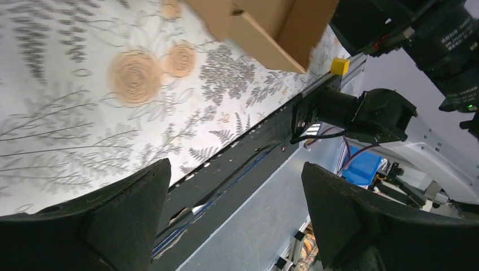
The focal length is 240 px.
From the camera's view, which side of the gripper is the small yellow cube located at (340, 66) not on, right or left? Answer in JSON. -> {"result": "left"}
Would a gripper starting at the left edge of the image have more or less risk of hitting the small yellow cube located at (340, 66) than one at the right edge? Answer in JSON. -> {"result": "less"}
